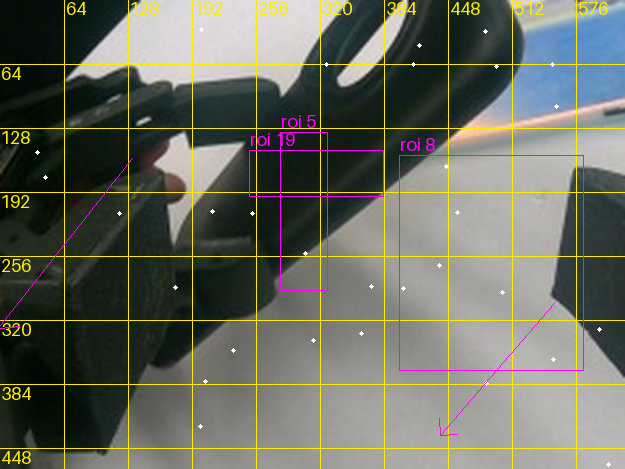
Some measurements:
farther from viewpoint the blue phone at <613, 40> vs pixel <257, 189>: blue phone at <613, 40>
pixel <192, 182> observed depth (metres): 0.349
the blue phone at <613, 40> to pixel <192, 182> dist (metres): 0.238
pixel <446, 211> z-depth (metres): 0.255
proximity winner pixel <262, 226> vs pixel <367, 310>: pixel <262, 226>
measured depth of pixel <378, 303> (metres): 0.250
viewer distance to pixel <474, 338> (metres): 0.222
